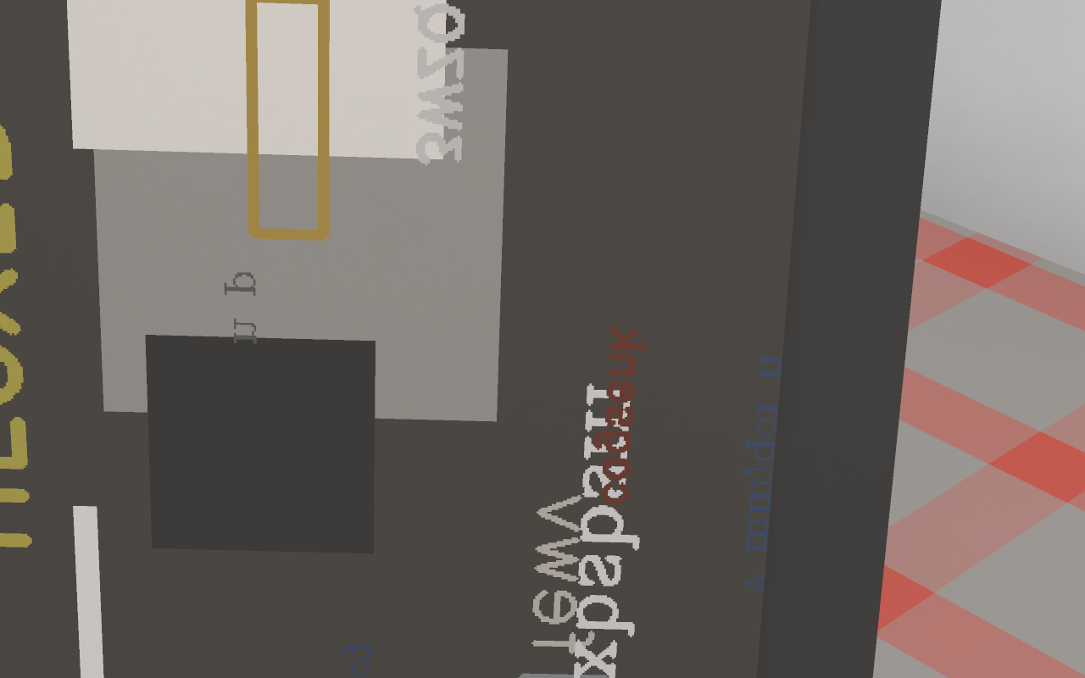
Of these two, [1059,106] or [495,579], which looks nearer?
[495,579]

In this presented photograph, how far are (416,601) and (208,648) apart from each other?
1.6cm

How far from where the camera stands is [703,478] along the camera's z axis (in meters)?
0.156

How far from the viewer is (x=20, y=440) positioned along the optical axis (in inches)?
6.05

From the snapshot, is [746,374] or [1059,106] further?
[1059,106]

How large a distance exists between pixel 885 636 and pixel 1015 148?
13.7 cm

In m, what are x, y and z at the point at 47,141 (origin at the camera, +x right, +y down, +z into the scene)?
(-0.034, -0.014, 0.146)

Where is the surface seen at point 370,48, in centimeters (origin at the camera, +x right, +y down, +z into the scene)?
(-1.2, -2.0, 14.4)

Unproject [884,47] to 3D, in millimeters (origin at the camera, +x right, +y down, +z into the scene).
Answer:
(23, -20, 145)

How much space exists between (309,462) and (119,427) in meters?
0.014

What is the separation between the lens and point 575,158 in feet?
0.482

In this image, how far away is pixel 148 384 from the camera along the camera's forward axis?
15.2 centimetres

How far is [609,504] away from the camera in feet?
0.513

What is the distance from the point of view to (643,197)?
0.148 metres

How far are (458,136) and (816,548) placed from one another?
0.042m

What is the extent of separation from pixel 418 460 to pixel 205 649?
22 millimetres

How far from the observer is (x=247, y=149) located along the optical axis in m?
0.146

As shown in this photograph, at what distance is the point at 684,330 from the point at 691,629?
0.024 m

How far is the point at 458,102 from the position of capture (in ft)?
0.477

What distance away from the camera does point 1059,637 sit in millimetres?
309
